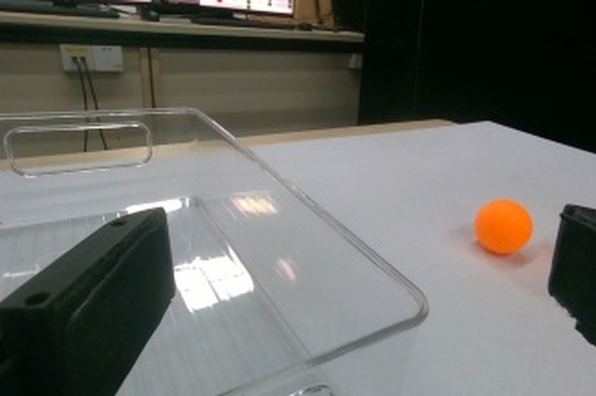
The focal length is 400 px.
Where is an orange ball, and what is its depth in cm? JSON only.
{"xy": [503, 219], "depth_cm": 28.3}
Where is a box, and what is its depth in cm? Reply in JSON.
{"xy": [281, 340], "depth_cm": 20.2}
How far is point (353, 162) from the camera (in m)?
0.454
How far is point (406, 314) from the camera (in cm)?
12.4
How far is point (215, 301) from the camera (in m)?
0.223
